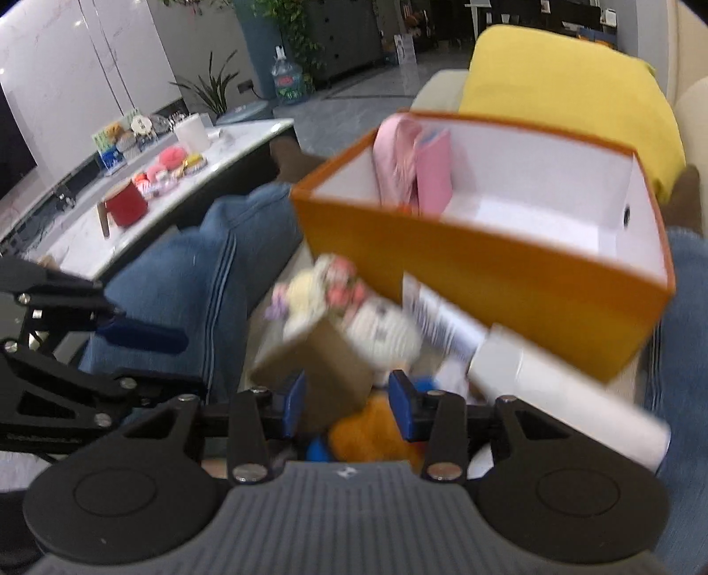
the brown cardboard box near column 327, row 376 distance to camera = 19.2cm
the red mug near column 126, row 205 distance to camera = 60.0cm
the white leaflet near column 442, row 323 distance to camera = 22.9cm
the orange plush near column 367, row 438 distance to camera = 18.7cm
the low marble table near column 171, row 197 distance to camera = 67.8cm
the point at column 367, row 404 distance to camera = 19.7cm
